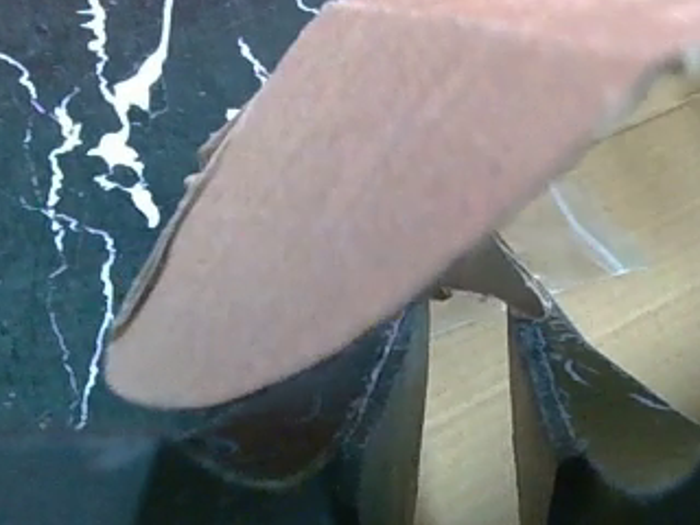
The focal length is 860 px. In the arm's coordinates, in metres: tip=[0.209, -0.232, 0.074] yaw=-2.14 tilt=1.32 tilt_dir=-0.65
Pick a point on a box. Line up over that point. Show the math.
Box: pixel (372, 167)
Spot straight below the gripper: (464, 298)
Error right in the image ≈ -0.025 m
Error up in the image ≈ 0.002 m
Image right, in the arm's axes = (cos(yaw), sin(yaw)) = (cos(-2.14), sin(-2.14)) = (-0.539, -0.842)
Image up, in the arm's axes = (-sin(yaw), cos(yaw)) = (0.842, -0.539)
Move = error right × image right + error up × image up = -0.025 × (-0.539, -0.842) + 0.002 × (0.842, -0.539) = (0.015, 0.020) m
New position = tip + move = (0.209, -0.232) + (0.015, 0.020) = (0.224, -0.212) m
Length of the move = √(0.015² + 0.020²) = 0.025 m
Lined up to begin with (within 0.02 m)? 0.025 ≥ 0.02, so no
